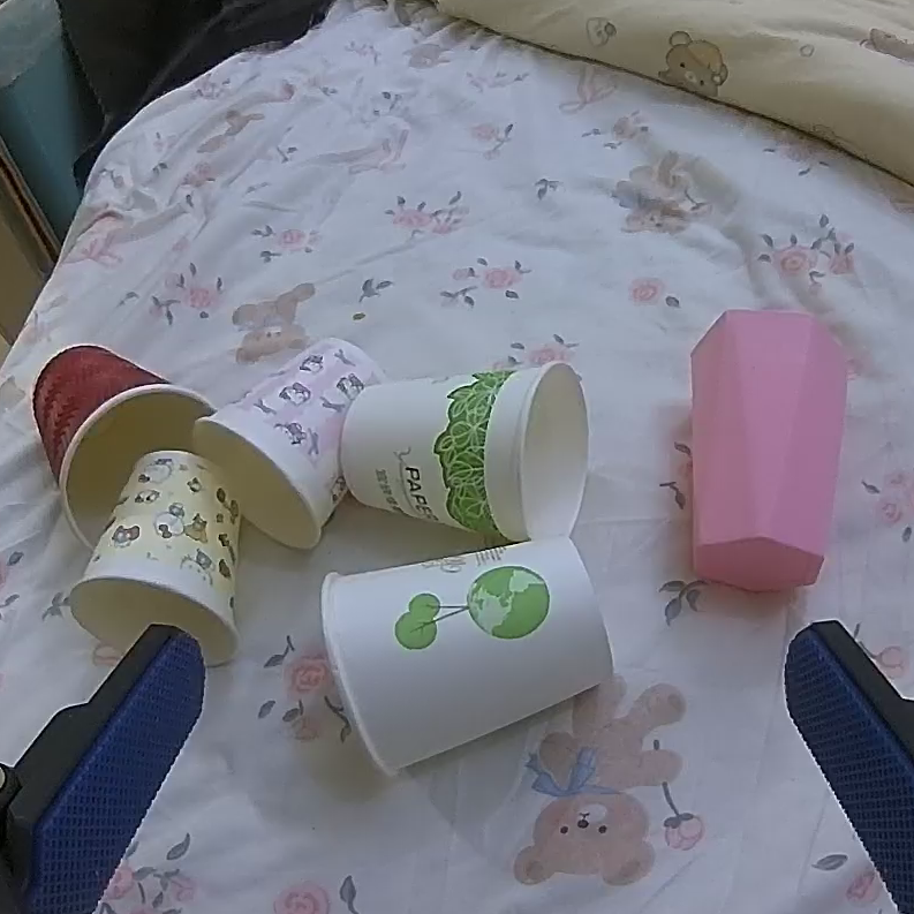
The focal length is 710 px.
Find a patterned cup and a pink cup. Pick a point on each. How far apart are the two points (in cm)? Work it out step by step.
Patterned cup: pixel (486, 454), depth ≈ 23.6 cm
Pink cup: pixel (768, 376), depth ≈ 24.3 cm
Gap in the image plane ≈ 10.5 cm
Depth gap = 24.3 - 23.6 = 0.7 cm
Total distance = sqrt(gap in the image plane^2 + depth gap^2) = sqrt(10.5^2 + 0.7^2) = 10.5 cm
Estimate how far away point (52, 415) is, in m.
0.282
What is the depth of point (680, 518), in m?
0.272
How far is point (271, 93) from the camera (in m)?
0.593
